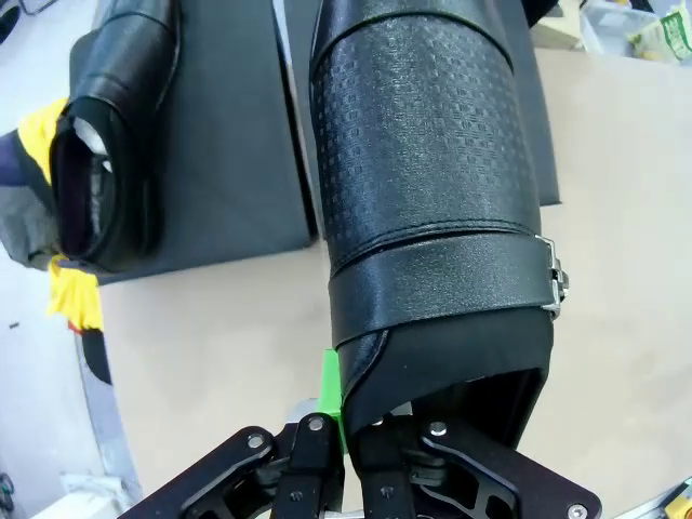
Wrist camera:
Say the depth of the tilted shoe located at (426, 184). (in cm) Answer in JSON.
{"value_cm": 9.8}
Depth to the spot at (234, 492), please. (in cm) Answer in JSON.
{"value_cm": 8.9}
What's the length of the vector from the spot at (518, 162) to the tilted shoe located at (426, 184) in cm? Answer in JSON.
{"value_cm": 3.2}
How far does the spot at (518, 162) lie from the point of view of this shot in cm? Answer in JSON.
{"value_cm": 10.5}
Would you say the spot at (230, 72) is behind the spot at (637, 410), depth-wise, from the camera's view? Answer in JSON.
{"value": false}
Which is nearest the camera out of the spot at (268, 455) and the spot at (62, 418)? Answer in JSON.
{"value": "spot at (268, 455)"}
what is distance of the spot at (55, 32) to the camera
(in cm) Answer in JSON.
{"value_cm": 142.6}
